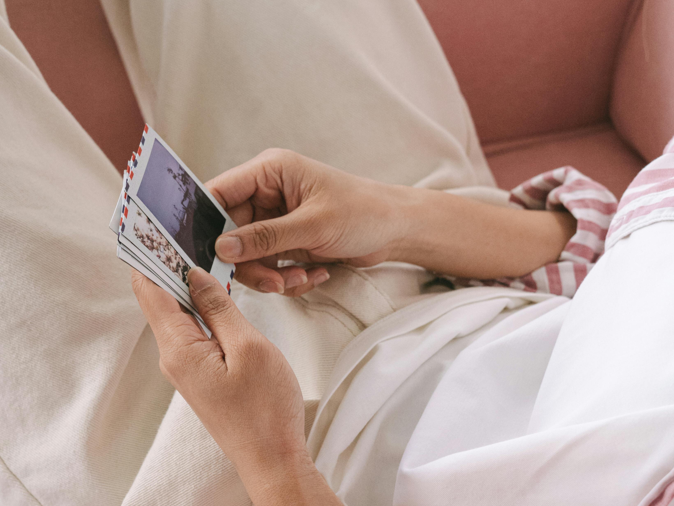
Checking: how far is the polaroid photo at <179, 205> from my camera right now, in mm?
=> The distance between the lens and the polaroid photo at <179, 205> is 577 millimeters.
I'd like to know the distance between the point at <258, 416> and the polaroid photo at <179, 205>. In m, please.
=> Between the point at <258, 416> and the polaroid photo at <179, 205>, the distance is 0.111 meters.
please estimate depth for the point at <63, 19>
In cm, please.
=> From the viewpoint of this photo, the point at <63, 19> is 80.4 centimeters away.
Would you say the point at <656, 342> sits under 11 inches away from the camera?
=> nope
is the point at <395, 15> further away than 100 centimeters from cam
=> nope
